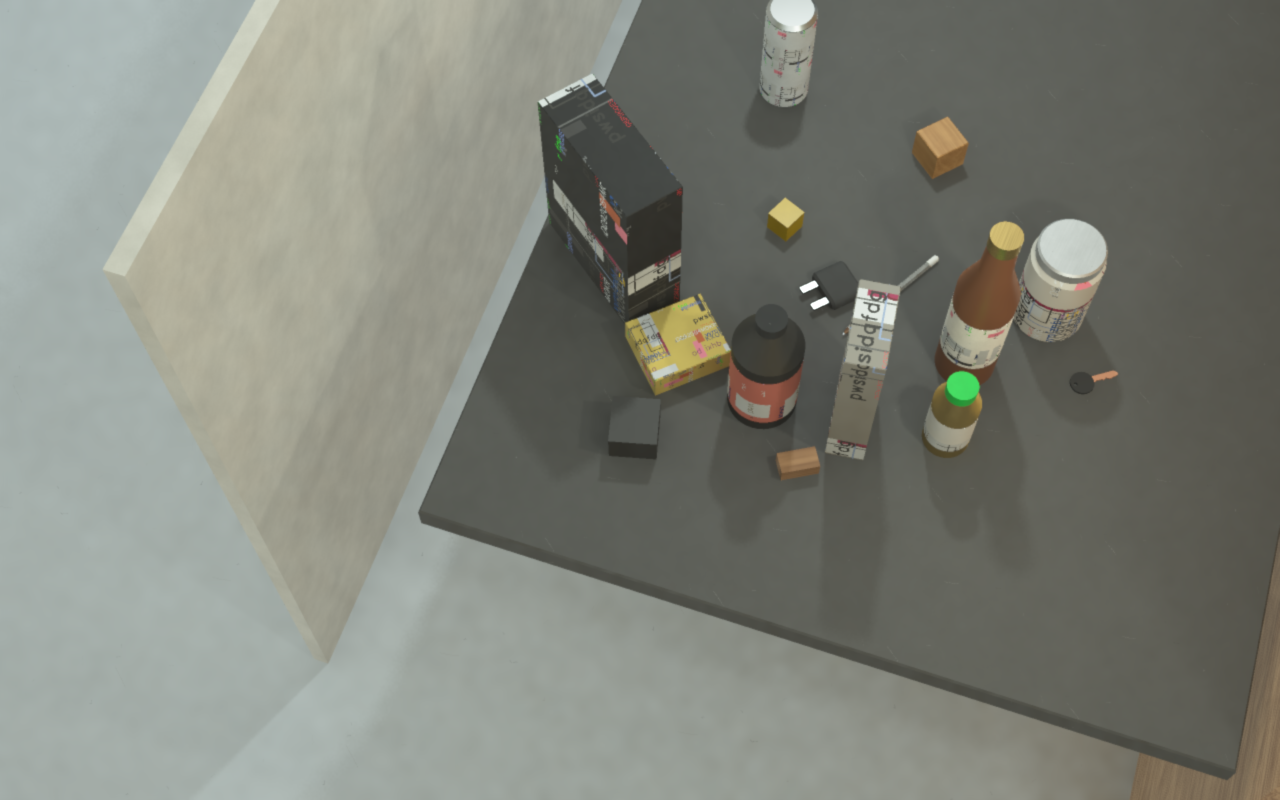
Depth reading at the cube near (x=785, y=219)? In cm, please. Round it. Leave out the unit.
Answer: 176
How far away from the viewer does the can near (x=787, y=51) sit? In cm, please. Round it. Leave out the unit.
Answer: 176
how far away is the block near (x=634, y=427) from the camera in this shot
In cm, please. Round it. Leave out the unit.
Answer: 164
How far from the camera would you say the box near (x=678, y=344) is? In cm, please. Round it. Leave out the unit.
Answer: 168
Let me know the depth of point (x=641, y=138). In cm, please. Round it. Leave out the unit.
Answer: 158
Quick check: how far is the block near (x=634, y=427) from the can near (x=787, y=51)? In cm, please. Round it. Leave out the unit.
Answer: 44
How far is it from the cube near (x=785, y=219) over to the box near (x=678, y=344)? In cm, please. Round it. Leave out the unit.
Answer: 19
